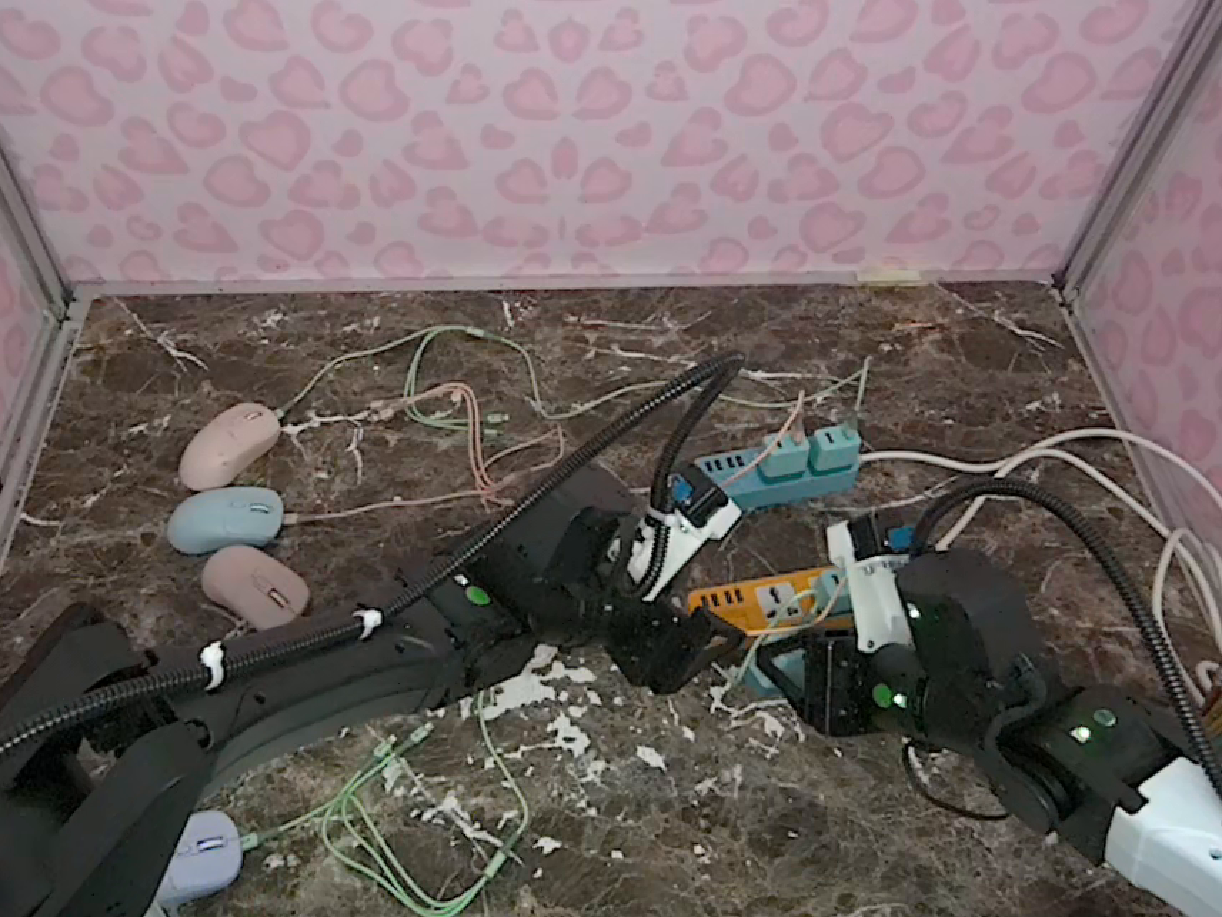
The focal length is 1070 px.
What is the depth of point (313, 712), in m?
0.530
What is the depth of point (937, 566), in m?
0.655
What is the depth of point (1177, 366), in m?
1.118
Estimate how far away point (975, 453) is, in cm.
109.0
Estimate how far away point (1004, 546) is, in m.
1.018
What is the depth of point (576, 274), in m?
1.275
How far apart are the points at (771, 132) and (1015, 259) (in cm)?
37.4
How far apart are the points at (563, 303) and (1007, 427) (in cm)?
48.9
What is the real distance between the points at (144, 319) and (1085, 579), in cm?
101.2
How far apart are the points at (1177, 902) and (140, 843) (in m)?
0.496
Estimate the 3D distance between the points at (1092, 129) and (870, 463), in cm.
43.2
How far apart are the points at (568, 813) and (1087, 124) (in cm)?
86.9
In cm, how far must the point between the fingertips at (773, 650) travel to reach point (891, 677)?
13.0
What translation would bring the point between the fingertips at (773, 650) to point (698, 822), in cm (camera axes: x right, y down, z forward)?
-4.9, 14.8, 4.1
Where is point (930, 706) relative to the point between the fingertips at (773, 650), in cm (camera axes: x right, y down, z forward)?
6.1, -0.4, -15.0
